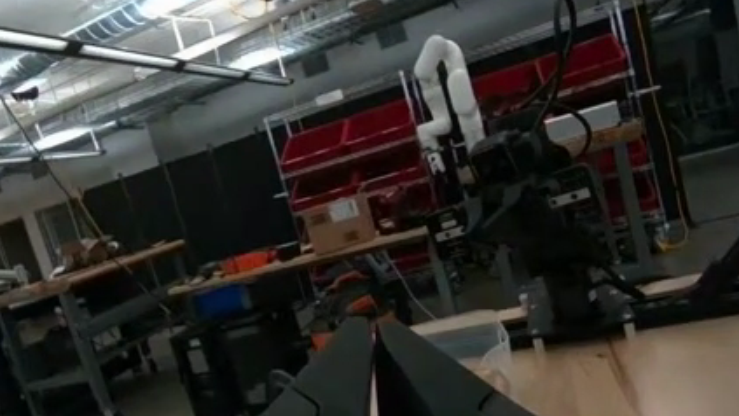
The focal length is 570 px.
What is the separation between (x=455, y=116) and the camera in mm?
2669

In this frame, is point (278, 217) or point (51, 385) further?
point (278, 217)

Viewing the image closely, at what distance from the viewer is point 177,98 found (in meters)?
5.129

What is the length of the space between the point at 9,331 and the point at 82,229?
1.526 m

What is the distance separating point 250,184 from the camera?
458.9 centimetres

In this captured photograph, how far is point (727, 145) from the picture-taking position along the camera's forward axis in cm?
511.4

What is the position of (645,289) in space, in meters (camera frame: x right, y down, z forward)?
(0.387, 0.115, 0.815)

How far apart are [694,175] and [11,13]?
5.526 metres

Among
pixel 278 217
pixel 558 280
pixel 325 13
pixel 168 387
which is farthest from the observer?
pixel 325 13

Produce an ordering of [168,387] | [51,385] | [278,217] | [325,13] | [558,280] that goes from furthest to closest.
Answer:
[325,13], [278,217], [168,387], [51,385], [558,280]

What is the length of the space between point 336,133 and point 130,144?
6.957 feet

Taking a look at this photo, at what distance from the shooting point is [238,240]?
4.586 m

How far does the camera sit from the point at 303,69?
519.1cm

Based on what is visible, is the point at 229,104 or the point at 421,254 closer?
the point at 421,254

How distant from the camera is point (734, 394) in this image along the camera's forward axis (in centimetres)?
51.3

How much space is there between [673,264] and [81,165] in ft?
15.507

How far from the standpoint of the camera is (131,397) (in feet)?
12.877

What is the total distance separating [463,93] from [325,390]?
8.760 ft

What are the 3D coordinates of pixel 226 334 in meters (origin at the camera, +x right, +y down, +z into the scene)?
(-0.820, 0.723, 3.142)

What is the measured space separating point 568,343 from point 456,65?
2.100m

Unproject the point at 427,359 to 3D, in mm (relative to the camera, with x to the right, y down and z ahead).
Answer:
(9, 23, 85)

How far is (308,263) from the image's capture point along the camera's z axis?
9.727ft

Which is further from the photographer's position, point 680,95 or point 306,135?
point 680,95
